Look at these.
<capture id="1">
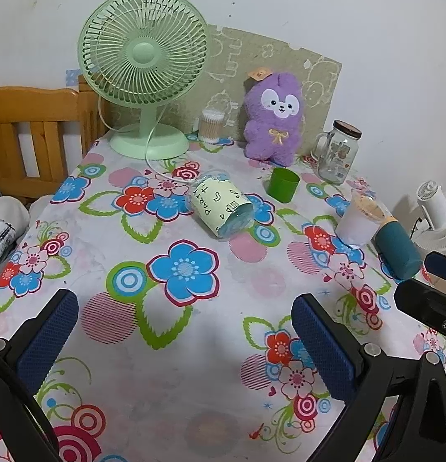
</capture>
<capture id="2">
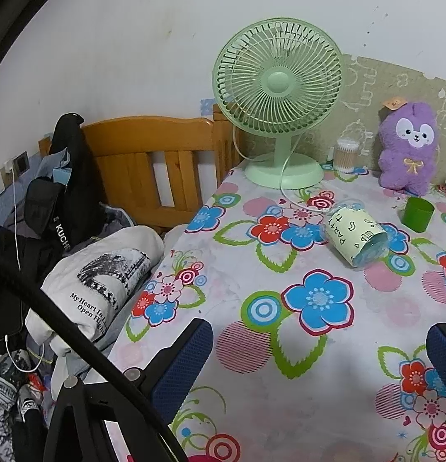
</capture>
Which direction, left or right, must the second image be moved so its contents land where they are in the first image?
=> Left
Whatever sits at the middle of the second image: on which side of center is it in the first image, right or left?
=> Left
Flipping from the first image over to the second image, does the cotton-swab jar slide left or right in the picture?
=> Right
